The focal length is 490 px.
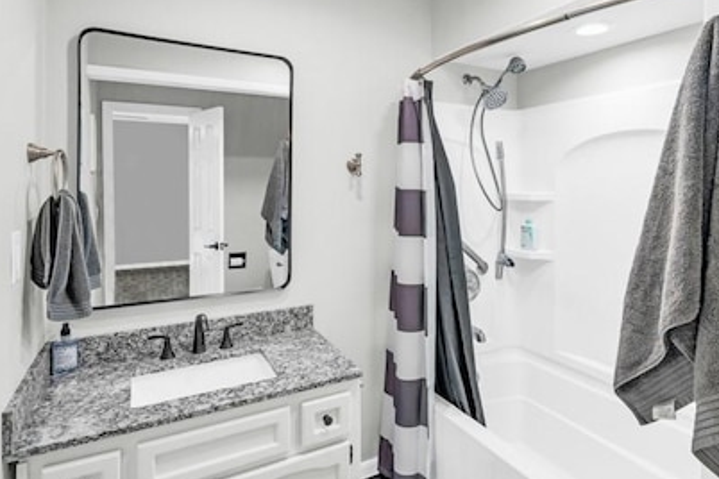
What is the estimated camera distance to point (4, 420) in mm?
1373

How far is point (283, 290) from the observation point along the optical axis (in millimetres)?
2275

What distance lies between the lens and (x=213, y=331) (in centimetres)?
215

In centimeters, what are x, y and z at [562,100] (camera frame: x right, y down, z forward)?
(105, -72, 236)

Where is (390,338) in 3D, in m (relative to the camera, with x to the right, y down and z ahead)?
(0.17, 0.47, 2.47)

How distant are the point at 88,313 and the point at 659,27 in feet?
7.53

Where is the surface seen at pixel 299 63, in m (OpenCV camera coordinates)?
(-0.26, -0.81, 2.21)

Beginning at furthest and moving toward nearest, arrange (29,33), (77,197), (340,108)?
(340,108), (77,197), (29,33)

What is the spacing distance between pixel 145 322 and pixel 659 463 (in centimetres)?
218

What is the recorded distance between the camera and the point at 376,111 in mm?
2382

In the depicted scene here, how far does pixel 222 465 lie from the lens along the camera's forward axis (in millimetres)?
1680

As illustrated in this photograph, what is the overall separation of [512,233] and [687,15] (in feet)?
4.51

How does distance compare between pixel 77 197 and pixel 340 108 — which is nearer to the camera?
pixel 77 197

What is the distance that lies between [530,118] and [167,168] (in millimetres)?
1824

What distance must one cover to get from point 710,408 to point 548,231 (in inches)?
74.0

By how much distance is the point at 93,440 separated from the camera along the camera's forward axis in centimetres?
149

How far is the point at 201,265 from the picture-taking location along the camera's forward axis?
2129 mm

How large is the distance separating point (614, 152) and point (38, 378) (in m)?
2.36

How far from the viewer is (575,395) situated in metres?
2.41

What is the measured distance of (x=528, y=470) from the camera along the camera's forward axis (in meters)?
1.69

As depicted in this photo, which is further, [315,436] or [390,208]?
[390,208]

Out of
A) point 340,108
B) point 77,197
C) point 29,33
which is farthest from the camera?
point 340,108

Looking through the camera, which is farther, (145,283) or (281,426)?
(145,283)
